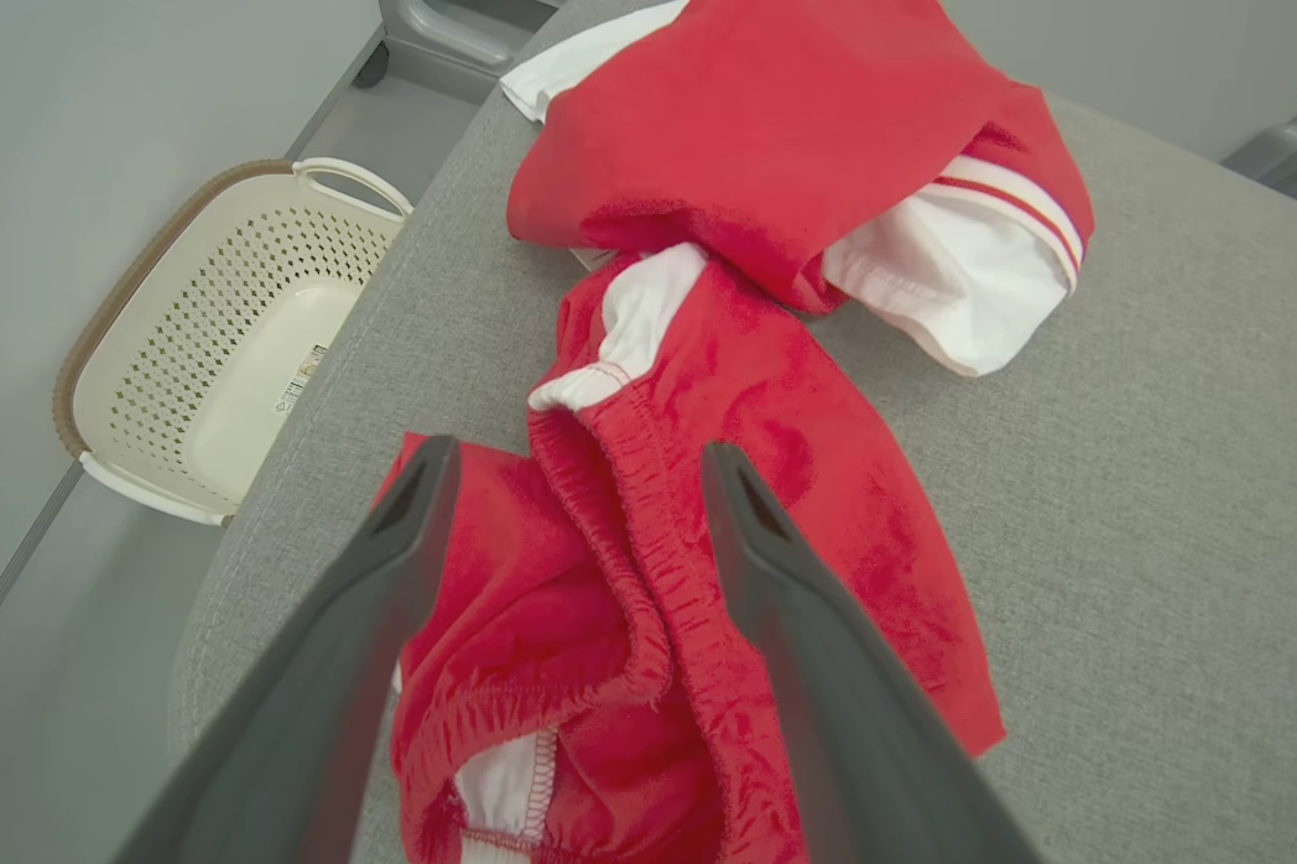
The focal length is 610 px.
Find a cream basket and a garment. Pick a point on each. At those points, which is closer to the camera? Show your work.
Cream basket: pixel (196, 354), depth ≈ 53.6 cm
Garment: pixel (861, 100), depth ≈ 20.1 cm
Depths: 20.1 < 53.6
Closer: garment
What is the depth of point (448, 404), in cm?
24.1
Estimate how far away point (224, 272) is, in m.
0.530
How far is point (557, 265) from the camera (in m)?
0.262
